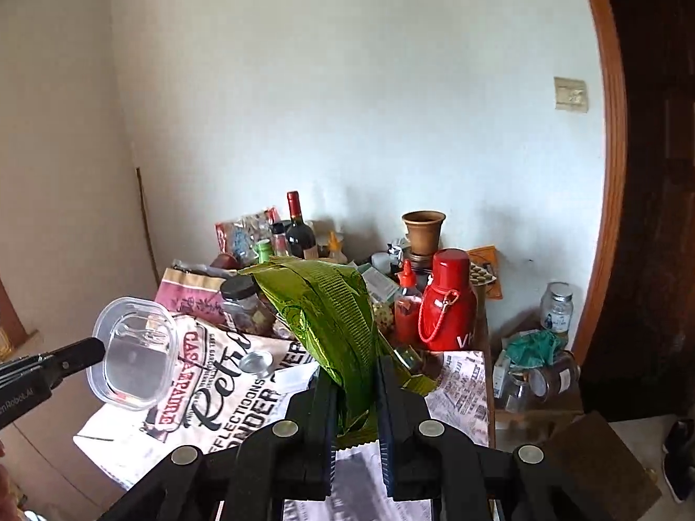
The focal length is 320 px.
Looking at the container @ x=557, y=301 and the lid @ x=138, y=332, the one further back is the container.
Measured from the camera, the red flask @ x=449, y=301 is 51 cm away.
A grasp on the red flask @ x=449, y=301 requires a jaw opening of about 10 cm.
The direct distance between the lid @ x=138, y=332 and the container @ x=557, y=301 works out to 89 cm.
